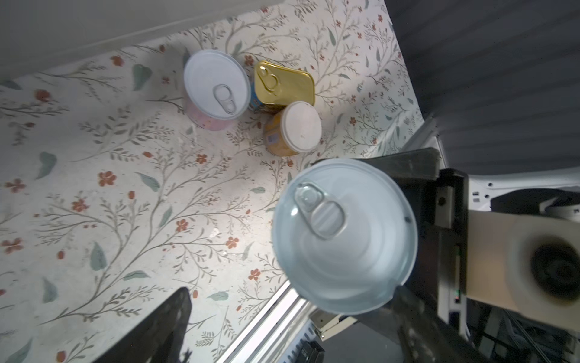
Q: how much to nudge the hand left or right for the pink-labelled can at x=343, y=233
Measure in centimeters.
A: right: 3.0 centimeters
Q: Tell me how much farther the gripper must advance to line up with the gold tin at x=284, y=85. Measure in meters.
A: 0.264 meters
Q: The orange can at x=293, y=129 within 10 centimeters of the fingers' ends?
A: no
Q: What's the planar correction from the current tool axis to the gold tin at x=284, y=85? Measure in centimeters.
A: left: 0.4 centimeters / up: 7.2 centimeters
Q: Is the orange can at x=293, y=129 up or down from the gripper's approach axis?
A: up
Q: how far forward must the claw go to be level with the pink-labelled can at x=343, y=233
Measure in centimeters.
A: 2.6 centimeters
